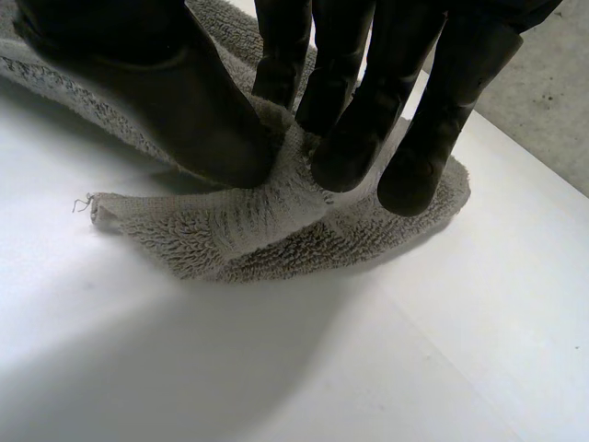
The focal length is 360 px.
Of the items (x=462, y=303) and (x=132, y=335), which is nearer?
(x=132, y=335)

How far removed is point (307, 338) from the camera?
155 mm

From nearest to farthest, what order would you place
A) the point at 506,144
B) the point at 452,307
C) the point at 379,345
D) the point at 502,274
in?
the point at 379,345
the point at 452,307
the point at 502,274
the point at 506,144

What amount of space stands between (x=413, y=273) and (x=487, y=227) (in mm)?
130

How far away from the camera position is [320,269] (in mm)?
186

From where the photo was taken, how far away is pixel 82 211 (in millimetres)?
148

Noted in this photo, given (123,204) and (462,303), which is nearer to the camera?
(123,204)

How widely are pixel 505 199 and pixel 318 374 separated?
12.84 inches

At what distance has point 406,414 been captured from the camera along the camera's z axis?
15.2 centimetres

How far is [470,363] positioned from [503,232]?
0.169m

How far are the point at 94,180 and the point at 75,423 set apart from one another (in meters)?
0.097

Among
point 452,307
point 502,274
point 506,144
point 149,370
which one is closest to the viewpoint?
point 149,370

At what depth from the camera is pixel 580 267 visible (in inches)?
13.56

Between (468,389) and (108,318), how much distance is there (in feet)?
0.549

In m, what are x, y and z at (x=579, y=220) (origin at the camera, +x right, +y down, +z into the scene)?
(0.363, 0.003, 0.452)

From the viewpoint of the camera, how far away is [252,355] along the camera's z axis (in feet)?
0.457

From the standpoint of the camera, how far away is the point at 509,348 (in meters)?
0.212

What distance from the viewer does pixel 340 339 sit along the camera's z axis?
162mm

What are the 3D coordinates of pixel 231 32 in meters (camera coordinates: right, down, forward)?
(-0.039, -0.122, 0.237)

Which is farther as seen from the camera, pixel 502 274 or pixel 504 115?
pixel 504 115

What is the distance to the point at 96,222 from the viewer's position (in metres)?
0.146

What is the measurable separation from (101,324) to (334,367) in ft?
0.301

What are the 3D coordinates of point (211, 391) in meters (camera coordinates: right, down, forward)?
(-0.028, 0.061, 0.126)
